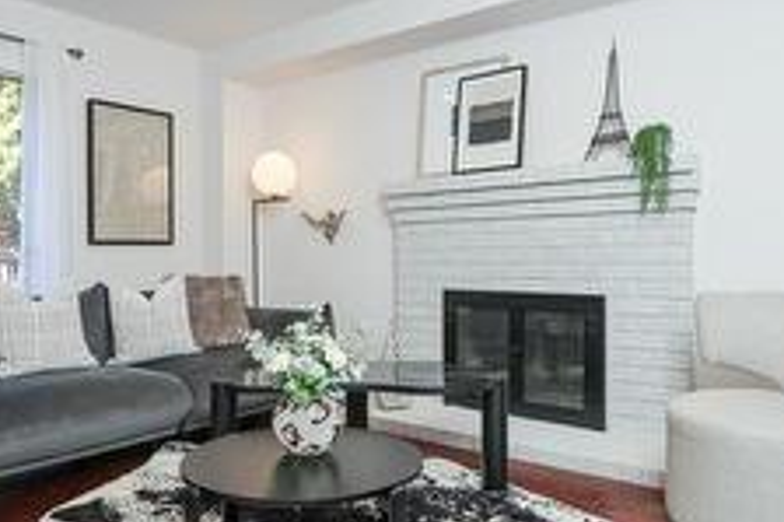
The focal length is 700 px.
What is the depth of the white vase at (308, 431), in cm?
219.9
